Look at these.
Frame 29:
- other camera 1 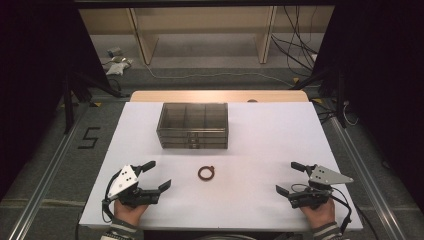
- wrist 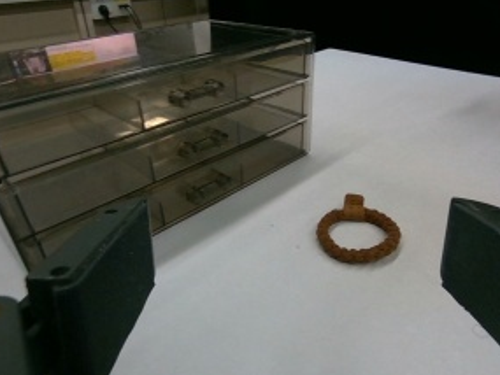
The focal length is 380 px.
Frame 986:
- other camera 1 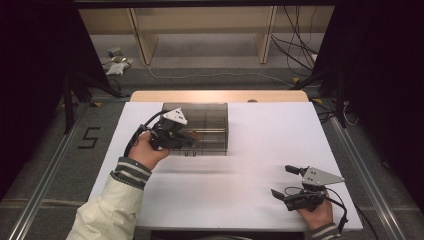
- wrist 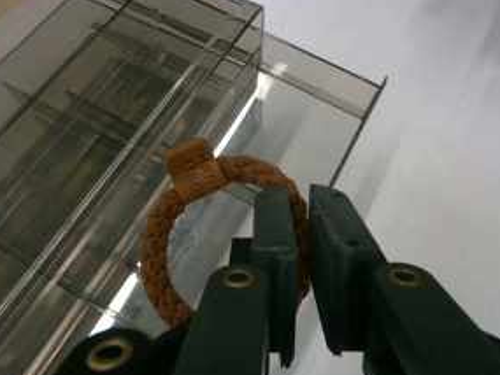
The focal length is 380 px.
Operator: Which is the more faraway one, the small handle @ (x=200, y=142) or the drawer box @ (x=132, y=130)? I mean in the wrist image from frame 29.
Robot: The small handle is the more distant one.
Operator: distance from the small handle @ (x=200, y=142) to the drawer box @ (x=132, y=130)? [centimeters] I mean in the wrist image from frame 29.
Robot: About 5 cm, straight-line.
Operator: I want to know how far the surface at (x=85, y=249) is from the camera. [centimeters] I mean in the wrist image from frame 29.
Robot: Maybe 7 cm.
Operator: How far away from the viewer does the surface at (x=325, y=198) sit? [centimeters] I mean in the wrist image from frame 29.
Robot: It's about 28 cm away.
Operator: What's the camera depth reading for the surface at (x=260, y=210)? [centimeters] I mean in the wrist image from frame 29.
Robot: It's roughly 27 cm from the lens.
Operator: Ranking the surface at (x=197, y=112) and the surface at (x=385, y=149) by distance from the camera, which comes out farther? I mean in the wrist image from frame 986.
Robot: It's the surface at (x=385, y=149).
